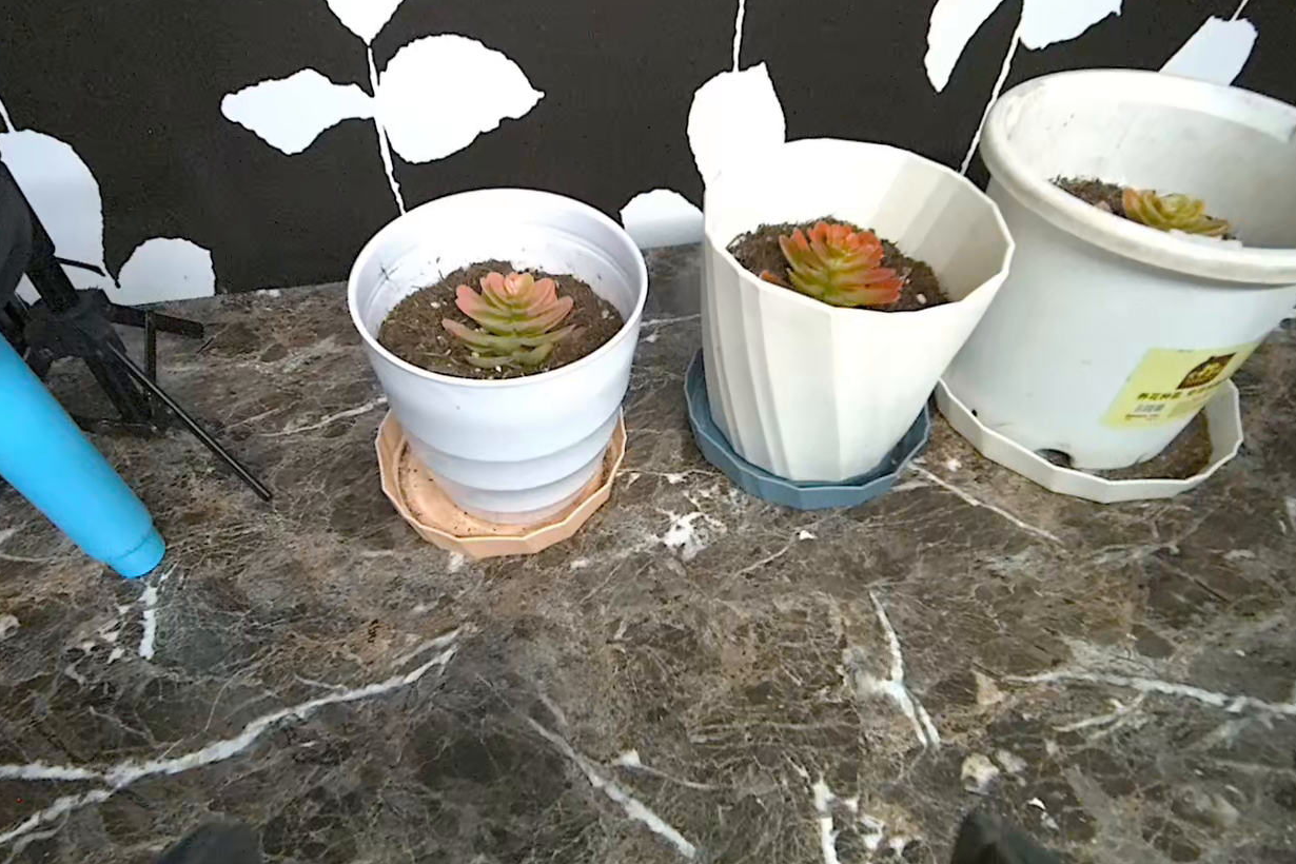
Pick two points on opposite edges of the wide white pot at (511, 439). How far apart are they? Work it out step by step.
True size ≈ 14.6 cm
Opposite edges: (450, 496), (520, 190)
Size in pixels = sqrt((520 - 450)^2 + (496 - 190)^2) = 314 px
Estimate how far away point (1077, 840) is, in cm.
27.5
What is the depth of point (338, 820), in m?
0.28
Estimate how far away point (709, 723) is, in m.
0.31
